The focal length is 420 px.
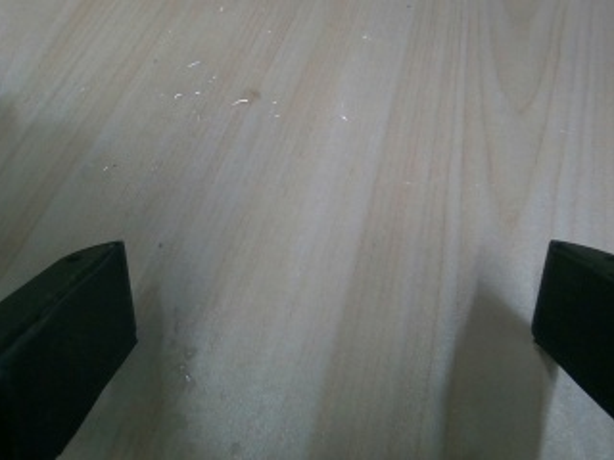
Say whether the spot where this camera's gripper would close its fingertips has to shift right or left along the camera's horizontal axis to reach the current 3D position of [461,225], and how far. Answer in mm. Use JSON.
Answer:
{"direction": "right", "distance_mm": 35}

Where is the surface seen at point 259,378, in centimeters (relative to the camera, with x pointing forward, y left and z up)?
(9.2, 1.0, -3.3)

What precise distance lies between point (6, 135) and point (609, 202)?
0.173 m

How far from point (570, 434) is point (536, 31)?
0.427ft

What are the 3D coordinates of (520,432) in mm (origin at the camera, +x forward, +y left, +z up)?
(89, -45, -43)

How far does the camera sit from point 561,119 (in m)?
0.130

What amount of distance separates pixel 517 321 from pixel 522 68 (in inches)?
3.46

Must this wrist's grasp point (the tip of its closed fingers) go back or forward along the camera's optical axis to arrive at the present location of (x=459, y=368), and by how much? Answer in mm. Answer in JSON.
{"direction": "back", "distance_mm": 19}

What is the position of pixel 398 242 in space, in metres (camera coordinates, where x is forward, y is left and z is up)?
(0.109, -0.023, -0.003)

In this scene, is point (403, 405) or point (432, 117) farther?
point (432, 117)

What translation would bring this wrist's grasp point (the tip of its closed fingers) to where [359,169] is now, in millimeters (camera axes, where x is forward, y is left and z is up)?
(5, -9, 25)

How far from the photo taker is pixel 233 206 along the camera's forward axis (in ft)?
0.365

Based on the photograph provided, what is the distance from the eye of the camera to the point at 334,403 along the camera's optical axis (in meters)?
0.090

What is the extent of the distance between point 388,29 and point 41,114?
0.384 feet

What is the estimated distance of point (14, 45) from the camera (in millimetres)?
136

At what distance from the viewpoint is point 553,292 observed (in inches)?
3.17

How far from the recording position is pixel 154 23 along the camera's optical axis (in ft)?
0.470

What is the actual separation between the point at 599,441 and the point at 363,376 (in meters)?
0.051

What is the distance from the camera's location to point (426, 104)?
0.131 m

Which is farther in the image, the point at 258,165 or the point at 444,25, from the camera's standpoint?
the point at 444,25

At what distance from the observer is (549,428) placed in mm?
90

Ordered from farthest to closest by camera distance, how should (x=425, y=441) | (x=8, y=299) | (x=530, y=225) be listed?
(x=530, y=225)
(x=425, y=441)
(x=8, y=299)

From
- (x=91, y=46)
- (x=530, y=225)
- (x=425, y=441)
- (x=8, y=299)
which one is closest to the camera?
(x=8, y=299)

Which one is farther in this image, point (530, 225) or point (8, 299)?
point (530, 225)

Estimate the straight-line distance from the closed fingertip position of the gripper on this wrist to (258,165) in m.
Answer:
0.032

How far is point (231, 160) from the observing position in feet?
0.388

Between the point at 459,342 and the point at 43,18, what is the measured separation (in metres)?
0.170
